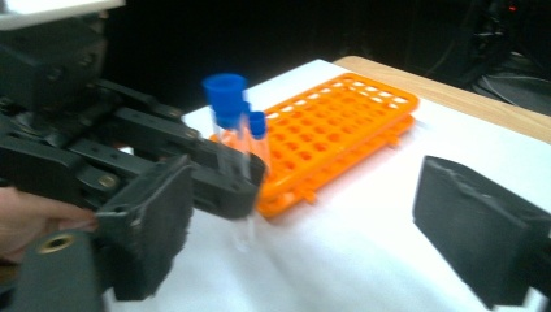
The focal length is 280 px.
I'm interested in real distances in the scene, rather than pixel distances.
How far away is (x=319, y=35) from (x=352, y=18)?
0.622 ft

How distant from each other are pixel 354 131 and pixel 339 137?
0.017m

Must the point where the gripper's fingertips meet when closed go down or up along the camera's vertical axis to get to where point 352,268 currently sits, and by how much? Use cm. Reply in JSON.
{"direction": "down", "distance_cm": 8.8}

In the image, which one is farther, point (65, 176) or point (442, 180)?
point (65, 176)

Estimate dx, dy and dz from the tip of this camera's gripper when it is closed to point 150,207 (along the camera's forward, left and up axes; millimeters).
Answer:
(-45, 39, -4)

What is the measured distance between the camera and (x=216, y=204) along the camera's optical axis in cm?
13.6

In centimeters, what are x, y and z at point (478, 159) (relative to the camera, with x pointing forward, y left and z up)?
(31.9, -23.3, -0.3)

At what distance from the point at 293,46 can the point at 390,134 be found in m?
1.114

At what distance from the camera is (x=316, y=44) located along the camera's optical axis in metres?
1.463

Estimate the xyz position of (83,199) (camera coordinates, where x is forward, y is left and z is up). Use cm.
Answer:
(12.7, 8.6, -2.0)

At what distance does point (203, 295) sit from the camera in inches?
9.48

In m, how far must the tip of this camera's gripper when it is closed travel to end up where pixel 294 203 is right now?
0.197

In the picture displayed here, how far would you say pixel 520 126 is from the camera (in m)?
0.380

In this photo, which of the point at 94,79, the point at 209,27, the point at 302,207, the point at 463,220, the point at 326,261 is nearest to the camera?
the point at 463,220

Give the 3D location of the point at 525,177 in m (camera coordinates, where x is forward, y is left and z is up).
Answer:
(0.291, -0.262, -0.022)

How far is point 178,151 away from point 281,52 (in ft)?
4.049

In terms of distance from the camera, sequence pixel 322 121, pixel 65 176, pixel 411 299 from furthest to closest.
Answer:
pixel 322 121 → pixel 411 299 → pixel 65 176

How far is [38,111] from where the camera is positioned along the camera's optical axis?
12.5 cm

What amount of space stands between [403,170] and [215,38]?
89.9 centimetres

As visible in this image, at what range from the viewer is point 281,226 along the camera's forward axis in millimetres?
284

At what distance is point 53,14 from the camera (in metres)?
0.107

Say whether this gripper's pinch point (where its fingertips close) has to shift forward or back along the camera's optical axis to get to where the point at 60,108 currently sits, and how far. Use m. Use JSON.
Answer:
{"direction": "forward", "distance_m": 0.025}

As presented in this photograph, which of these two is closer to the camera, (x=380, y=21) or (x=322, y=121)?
(x=322, y=121)

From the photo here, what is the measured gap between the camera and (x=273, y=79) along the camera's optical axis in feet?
1.785

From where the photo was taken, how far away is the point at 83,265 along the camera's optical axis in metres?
0.053

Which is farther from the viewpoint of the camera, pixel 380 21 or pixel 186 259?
pixel 380 21
